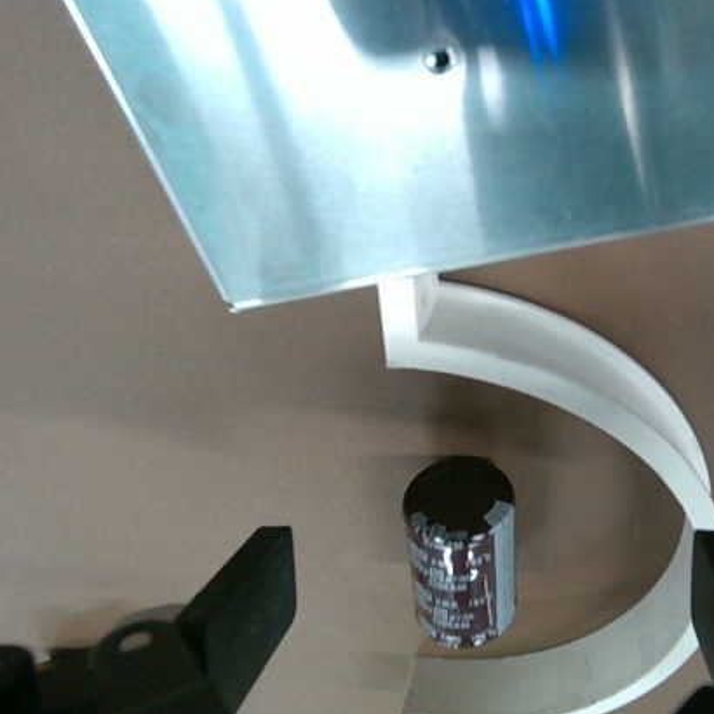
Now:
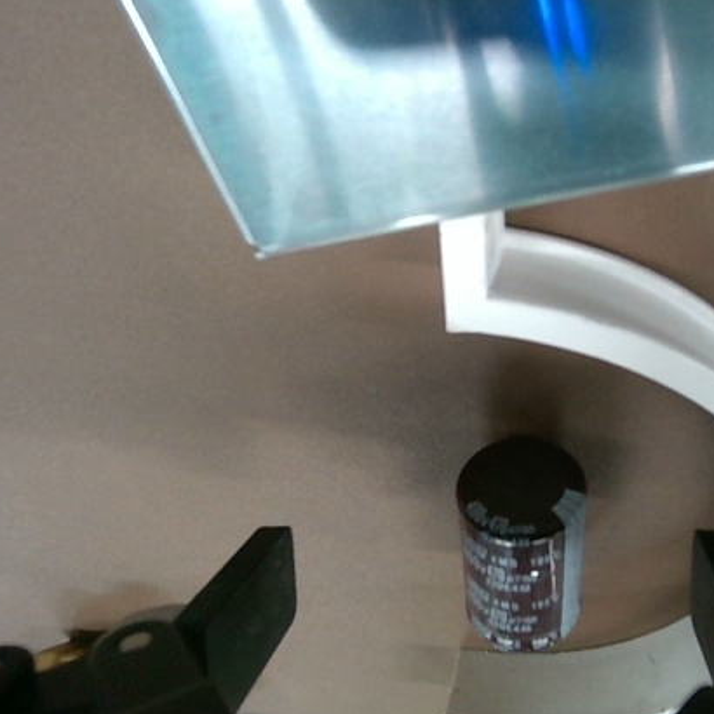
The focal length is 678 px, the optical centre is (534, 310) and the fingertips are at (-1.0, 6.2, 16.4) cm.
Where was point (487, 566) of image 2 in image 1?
[429, 569]
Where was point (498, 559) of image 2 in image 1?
[438, 562]
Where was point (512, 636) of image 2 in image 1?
[454, 632]
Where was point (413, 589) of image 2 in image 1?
[371, 598]
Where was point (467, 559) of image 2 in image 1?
[413, 565]
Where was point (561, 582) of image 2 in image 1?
[493, 582]
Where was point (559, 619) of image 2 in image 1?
[494, 616]
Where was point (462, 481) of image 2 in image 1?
[408, 496]
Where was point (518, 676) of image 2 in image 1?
[467, 678]
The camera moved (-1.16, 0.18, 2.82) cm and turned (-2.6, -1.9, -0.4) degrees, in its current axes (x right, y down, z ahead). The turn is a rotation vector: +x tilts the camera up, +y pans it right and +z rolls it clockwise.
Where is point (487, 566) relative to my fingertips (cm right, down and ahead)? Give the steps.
In image 1: (429, 569)
Lens distortion: small
Without the rotation = (429, 569) rotated by (2.6, 1.9, 0.4) degrees = (452, 533)
Shift in x = 452 − 487 = -35 px
Pixels from centre = 452 − 534 = -82 px
Depth = (focal length × move right − pixels from centre × move ahead) / shift = (678 × (-1.16) − (-82) × 2.82) / (-35) = (-786.48 − (-231.24)) / (-35) = -555.24 / (-35) = 15.9 cm
Right of the camera = (x − centre x) × depth / focal length = (487 − 534) × 15.9 / 678 = -1.1 cm
Down from the camera = (y − centre y) × depth / focal length = (566 − 310) × 15.9 / 678 = 6.0 cm
Offset = (right, down, depth) − fingertips = (-1.1, 6.0, 15.9) − (-1.0, 6.2, 16.4) = (-0.1, -0.2, -0.5) cm
Between the fingers? yes
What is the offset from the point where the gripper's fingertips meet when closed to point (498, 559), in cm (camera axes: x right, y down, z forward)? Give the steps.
In image 1: (438, 562)
Lens distortion: small
Without the rotation = (438, 562) rotated by (2.6, 1.9, 0.4) degrees = (461, 526)
Shift in x = 461 − 498 = -37 px
Pixels from centre = 461 − 534 = -73 px
Depth = (focal length × move right − pixels from centre × move ahead) / shift = (678 × (-1.16) − (-73) × 2.82) / (-37) = (-786.48 − (-205.86)) / (-37) = -580.62 / (-37) = 15.7 cm
Right of the camera = (x − centre x) × depth / focal length = (498 − 534) × 15.7 / 678 = -0.8 cm
Down from the camera = (y − centre y) × depth / focal length = (559 − 310) × 15.7 / 678 = 5.8 cm
Offset = (right, down, depth) − fingertips = (-0.8, 5.8, 15.7) − (-1.0, 6.2, 16.4) = (0.2, -0.4, -0.7) cm
Between the fingers? yes
